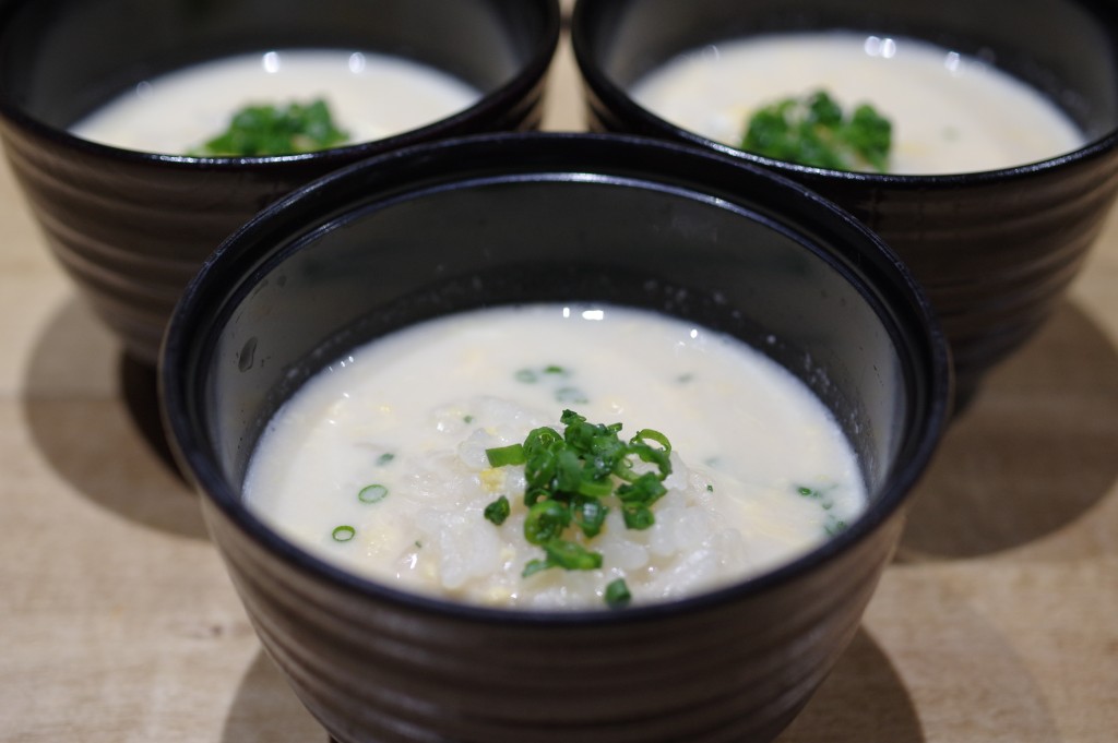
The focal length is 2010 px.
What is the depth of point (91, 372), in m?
0.433
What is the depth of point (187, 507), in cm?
39.6
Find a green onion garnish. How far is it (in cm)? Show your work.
Position in the image: (581, 486)
Edges: (495, 522), (666, 439)
Size in the image = √((666 - 495)² + (522 - 439)²) = 190 px
Physical size ≈ 2.9 cm
Distance from the camera = focal length · physical size / size in the image = 2010 · 2.9 / 190 = 30.7 cm
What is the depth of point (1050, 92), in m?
0.454
